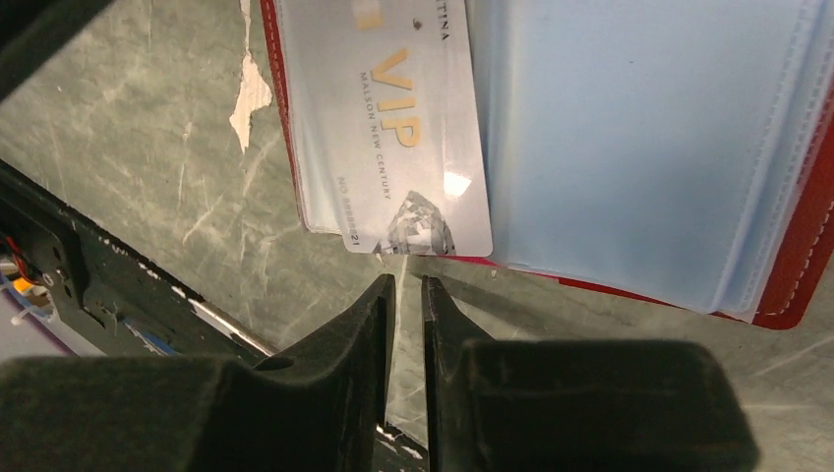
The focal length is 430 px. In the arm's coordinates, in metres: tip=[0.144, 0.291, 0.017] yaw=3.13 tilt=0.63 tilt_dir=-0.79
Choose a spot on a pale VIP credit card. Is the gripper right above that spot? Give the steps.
Pale VIP credit card: at (381, 88)
Going straight down, the gripper lands at: (411, 284)
Offset right in the picture ~ -0.006 m
Offset up in the picture ~ 0.066 m
Picture right, in the arm's axes = (cos(yaw), sin(yaw)) = (cos(3.13), sin(3.13)) = (-1.000, 0.012)
Picture up, in the arm's axes = (-sin(yaw), cos(yaw)) = (-0.012, -1.000)
Move = offset right * picture right + offset up * picture up = -0.006 * (-1.000, 0.012) + 0.066 * (-0.012, -1.000) = (0.005, -0.066) m
Target = tip + move = (0.144, 0.291) + (0.005, -0.066) = (0.149, 0.225) m
Length of the move = sqrt(0.005**2 + (-0.066)**2) = 0.066 m
Lined up (within 0.02 m)? 0.066 >= 0.02, so no
